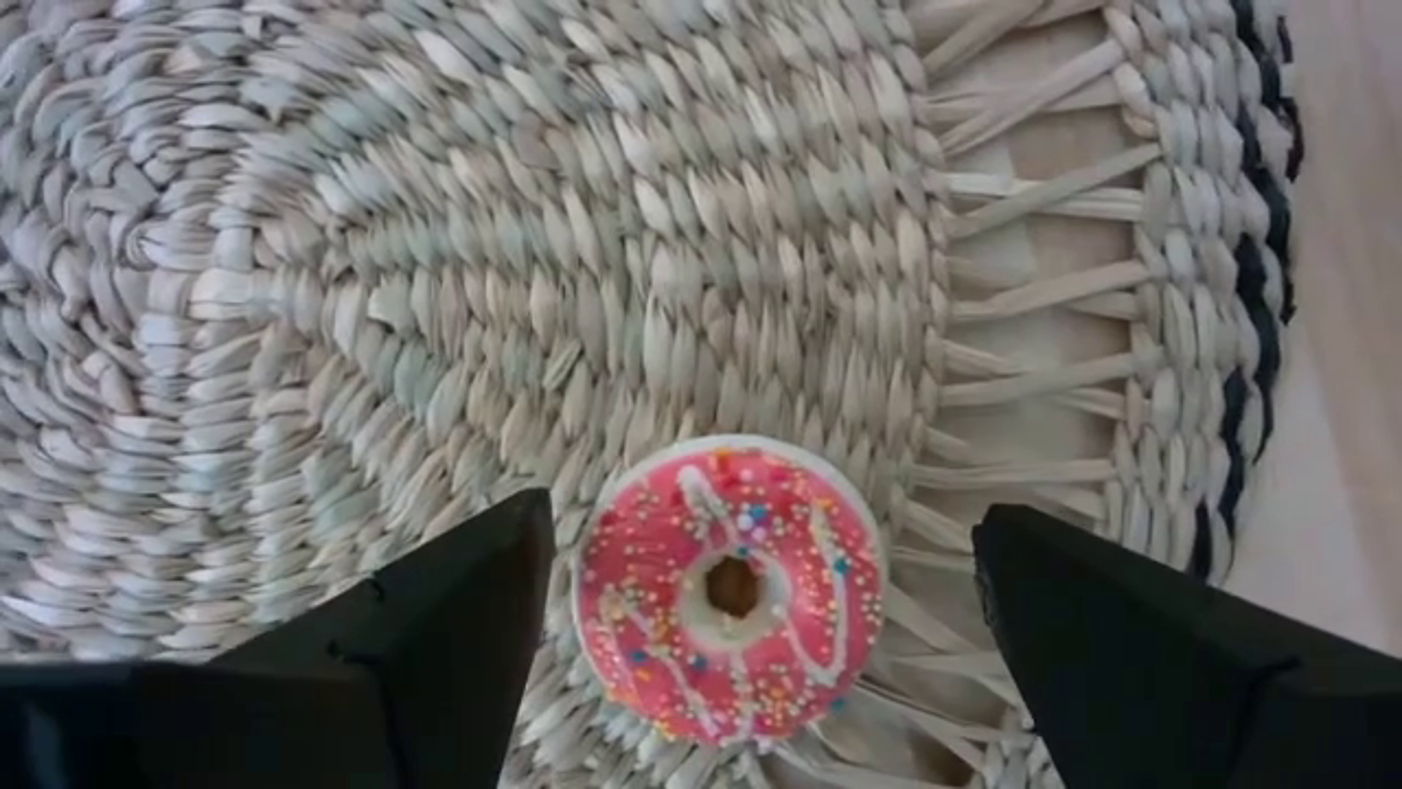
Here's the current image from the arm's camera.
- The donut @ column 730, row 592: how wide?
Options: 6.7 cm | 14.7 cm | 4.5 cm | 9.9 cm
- 4.5 cm
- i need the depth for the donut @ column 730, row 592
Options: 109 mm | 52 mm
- 109 mm
